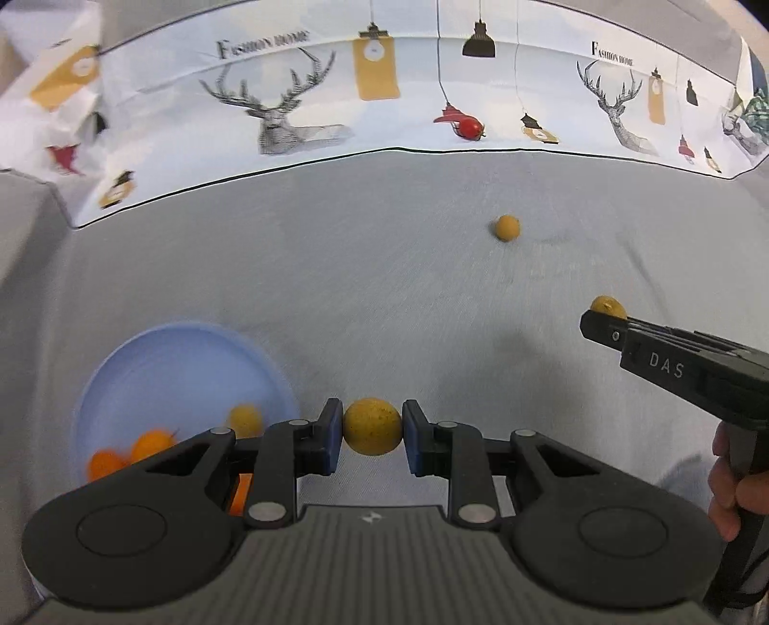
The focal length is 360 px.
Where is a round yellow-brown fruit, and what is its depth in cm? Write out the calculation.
Pixel: (372, 428)
Opposite edges: (372, 397), (372, 455)
Span in pixels = 455 − 397 = 58 px
Real span ≈ 2.2 cm
Distance from the camera = focal length × real span ÷ span in pixels = 360 × 2.2 ÷ 58 = 13.7 cm
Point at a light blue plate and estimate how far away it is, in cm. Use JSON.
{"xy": [177, 378], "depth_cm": 23.9}
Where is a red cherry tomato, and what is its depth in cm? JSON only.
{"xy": [468, 129], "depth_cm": 40.3}
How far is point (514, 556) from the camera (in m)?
0.049
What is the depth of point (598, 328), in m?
0.204
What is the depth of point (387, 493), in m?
0.219
